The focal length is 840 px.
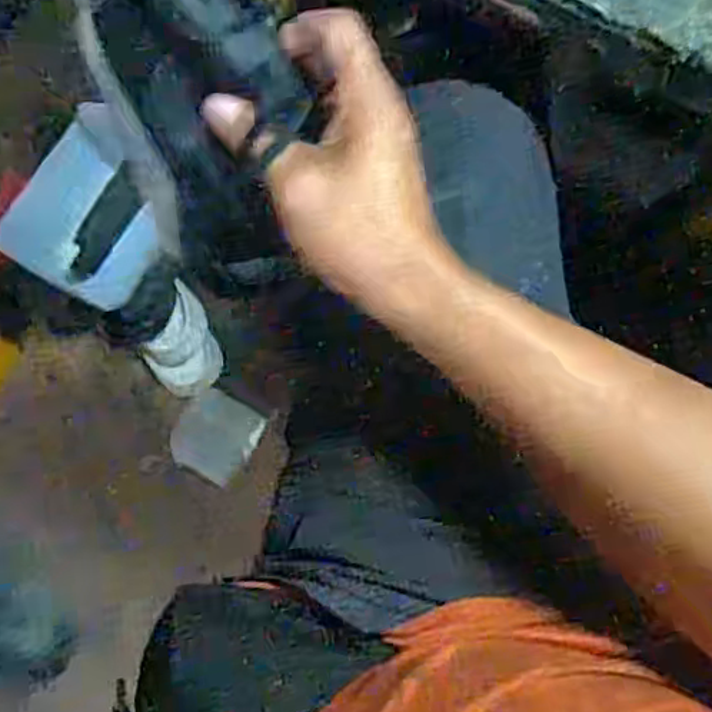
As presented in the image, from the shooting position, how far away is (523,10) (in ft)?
1.545

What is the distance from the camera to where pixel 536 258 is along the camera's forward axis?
527 mm

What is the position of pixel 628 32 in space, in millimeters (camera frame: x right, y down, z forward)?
(148, -177, 451)

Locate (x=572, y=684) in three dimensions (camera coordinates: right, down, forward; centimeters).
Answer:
(9.3, 13.9, 36.7)

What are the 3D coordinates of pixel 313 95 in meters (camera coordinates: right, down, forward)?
(-0.019, -0.121, 0.381)

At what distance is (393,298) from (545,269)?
7.58 inches

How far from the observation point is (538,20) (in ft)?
1.541

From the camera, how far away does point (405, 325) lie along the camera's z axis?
14.49 inches

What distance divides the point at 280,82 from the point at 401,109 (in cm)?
5.6

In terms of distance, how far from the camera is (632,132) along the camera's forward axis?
18.65 inches

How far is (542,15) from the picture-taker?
467 millimetres

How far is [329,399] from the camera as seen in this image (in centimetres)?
48.9

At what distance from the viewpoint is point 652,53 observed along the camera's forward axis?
0.451 m

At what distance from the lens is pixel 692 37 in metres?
0.448
